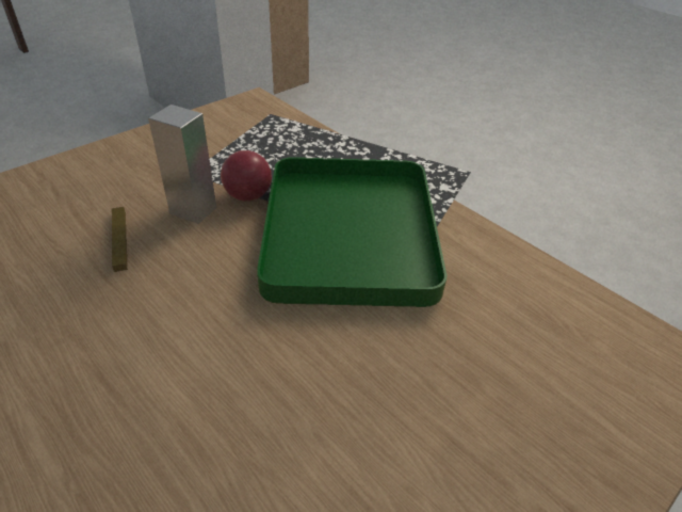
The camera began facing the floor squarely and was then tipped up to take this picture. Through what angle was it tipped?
48°.
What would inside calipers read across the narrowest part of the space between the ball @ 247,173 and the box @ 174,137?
1.5cm.
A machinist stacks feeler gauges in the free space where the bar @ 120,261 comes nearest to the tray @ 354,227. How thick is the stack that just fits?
16.4cm.
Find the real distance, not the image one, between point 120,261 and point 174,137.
16.5cm.
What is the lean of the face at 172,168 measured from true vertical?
0°.
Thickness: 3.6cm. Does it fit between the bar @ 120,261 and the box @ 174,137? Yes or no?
Yes.
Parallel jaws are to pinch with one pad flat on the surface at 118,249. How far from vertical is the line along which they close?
1°.
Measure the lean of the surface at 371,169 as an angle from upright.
0°.
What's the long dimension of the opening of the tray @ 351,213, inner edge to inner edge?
26.6cm.
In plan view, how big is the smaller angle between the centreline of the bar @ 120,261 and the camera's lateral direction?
72°.
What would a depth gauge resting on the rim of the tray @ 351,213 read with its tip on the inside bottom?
2.7cm.
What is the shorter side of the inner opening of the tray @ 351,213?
21.6cm.
